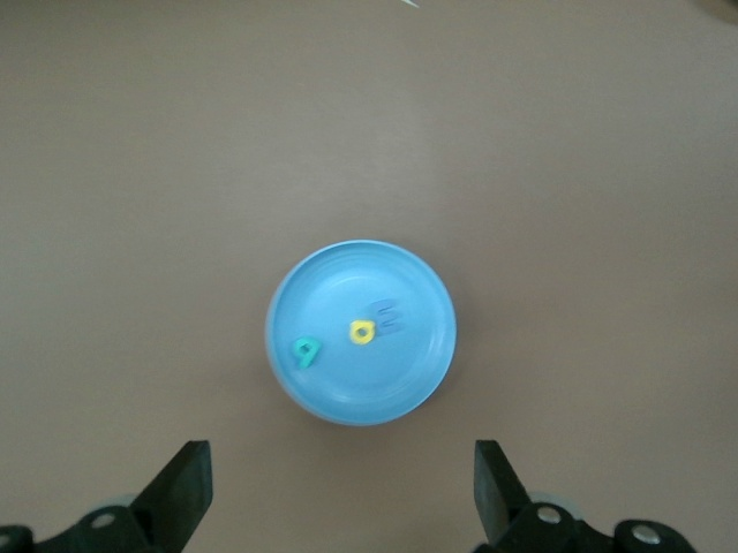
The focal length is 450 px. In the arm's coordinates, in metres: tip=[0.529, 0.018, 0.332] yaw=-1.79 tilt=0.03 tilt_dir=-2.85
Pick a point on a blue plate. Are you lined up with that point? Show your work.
Blue plate: at (362, 319)
Spot straight below the gripper: (359, 305)
Offset right in the picture: about 0.004 m
Offset up in the picture: about -0.017 m
Picture right, in the arm's axes = (cos(yaw), sin(yaw)) = (cos(-1.79), sin(-1.79)) = (-0.217, -0.976)
Picture up, in the arm's axes = (-sin(yaw), cos(yaw)) = (0.976, -0.217)
Move = offset right * picture right + offset up * picture up = 0.004 * (-0.217, -0.976) + (-0.017) * (0.976, -0.217) = (-0.017, 0.000) m
New position = tip + move = (0.529, 0.018) + (-0.017, 0.000) = (0.512, 0.018) m
Length of the move = sqrt((-0.017)^2 + 0.000^2) = 0.017 m
Lined up (within 0.02 m)? 0.017 < 0.02, so yes
